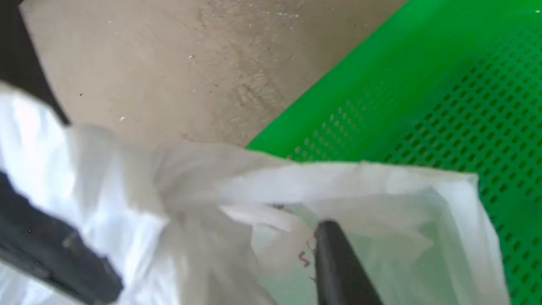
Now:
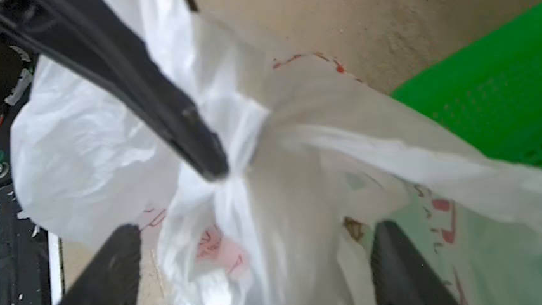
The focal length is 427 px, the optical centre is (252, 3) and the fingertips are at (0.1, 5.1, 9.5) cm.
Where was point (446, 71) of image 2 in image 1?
[296, 115]
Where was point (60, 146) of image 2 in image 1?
out of view
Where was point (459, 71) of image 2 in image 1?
[307, 112]
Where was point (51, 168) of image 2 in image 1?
out of view
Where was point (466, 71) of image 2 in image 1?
[314, 111]
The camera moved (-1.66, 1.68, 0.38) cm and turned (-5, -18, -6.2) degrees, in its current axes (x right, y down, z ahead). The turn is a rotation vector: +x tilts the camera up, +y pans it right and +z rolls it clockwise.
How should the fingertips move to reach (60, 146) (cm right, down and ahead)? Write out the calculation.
In image 1: out of view, so can't triangulate
Depth by eye: about 13.5 cm
Right of the camera: about -6.1 cm
Down from the camera: about 4.2 cm
From the fingertips = (right, down, depth) - fingertips = (-6.1, 4.2, 13.5) - (0.1, 5.1, 9.5) = (-6.2, -0.9, 4.0) cm
Between the fingers? no
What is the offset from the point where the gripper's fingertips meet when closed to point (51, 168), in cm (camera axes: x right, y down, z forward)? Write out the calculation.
In image 1: out of view, so can't triangulate
Depth by eye: about 13.7 cm
Right of the camera: about -6.5 cm
Down from the camera: about 4.9 cm
From the fingertips = (right, down, depth) - fingertips = (-6.5, 4.9, 13.7) - (0.1, 5.1, 9.5) = (-6.6, -0.2, 4.2) cm
Between the fingers? no
